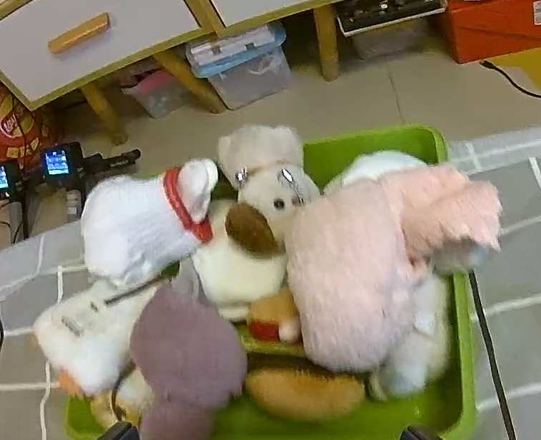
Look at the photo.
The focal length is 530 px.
From the lens, the surface at [86, 413] is about 319mm away.
A string stretched from the purple plush seen at [185, 364] to the pink plush seen at [363, 271] would measure 105mm.
Seen from the camera, the purple plush seen at [185, 364] lies at a depth of 265mm.
